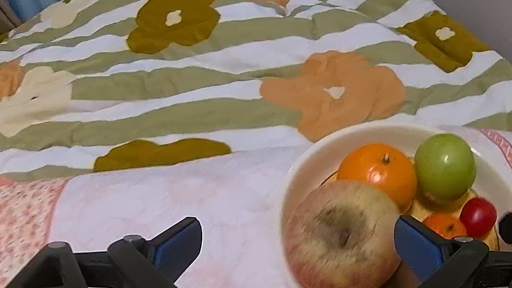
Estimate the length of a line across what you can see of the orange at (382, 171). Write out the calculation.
Physical span ≈ 5.7 cm
Edges: (349, 154), (416, 189)
Span in the image = √((416 - 349)² + (189 - 154)²) = 76 px
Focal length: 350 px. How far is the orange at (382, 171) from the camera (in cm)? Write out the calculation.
Depth = focal length × physical span / span in the image = 350 × 5.7 / 76 = 26.2 cm
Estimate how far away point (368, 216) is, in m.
0.188
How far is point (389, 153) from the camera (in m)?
0.248
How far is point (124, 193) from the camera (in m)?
0.287
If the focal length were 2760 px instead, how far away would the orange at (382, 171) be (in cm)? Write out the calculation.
Depth = focal length × physical span / span in the image = 2760 × 5.7 / 76 = 207.0 cm
